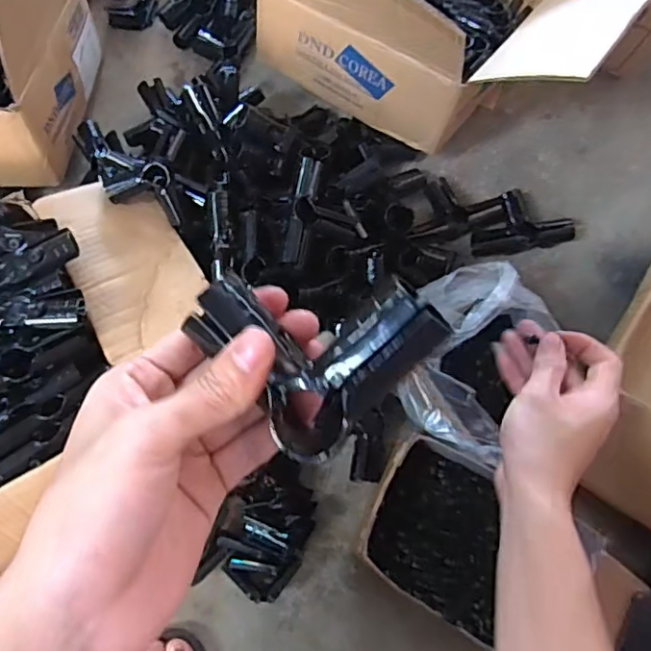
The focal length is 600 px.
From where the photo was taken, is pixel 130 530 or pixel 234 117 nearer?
pixel 130 530

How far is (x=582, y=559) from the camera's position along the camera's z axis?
42.6 cm

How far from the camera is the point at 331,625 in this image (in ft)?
2.25

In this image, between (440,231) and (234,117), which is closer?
(234,117)

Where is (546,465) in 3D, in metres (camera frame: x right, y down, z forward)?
(0.149, 0.093, 0.440)

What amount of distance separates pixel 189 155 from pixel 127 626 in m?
0.63

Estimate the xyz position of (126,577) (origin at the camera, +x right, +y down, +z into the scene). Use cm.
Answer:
(-7.2, 8.9, 21.5)

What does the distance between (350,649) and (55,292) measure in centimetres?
49.4

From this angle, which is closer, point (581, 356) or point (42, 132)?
point (581, 356)

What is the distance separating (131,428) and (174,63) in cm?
83.9

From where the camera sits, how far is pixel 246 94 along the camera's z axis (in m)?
0.80

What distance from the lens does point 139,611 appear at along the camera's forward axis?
0.725 feet

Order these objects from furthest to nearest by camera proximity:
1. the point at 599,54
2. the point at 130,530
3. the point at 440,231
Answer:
the point at 440,231
the point at 599,54
the point at 130,530

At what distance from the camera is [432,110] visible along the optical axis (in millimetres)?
760

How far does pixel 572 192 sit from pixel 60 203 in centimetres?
70.5

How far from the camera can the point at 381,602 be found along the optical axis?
70.1 cm

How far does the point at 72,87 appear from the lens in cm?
75.6

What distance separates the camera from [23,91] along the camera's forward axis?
0.64 meters

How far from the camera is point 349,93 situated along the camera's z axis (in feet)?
2.70

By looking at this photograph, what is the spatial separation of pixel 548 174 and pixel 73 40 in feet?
2.29

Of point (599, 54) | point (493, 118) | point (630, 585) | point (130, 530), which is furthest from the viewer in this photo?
point (493, 118)

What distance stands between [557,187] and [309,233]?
43.5 centimetres

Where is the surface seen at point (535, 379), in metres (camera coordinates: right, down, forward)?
(0.157, 0.038, 0.484)
